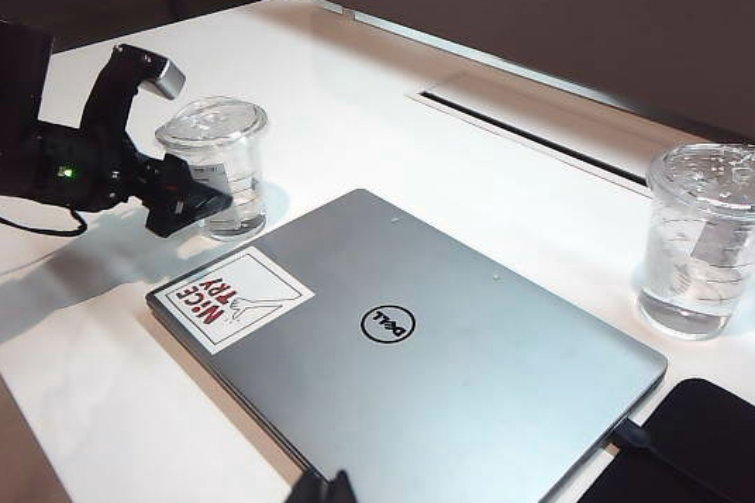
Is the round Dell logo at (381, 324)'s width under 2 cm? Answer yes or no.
no

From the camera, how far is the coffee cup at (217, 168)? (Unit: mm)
538 mm

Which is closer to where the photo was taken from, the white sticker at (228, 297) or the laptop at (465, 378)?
the laptop

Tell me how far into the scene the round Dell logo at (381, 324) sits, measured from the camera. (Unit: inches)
18.5 in

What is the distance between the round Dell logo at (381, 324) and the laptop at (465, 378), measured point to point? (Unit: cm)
7.8 cm

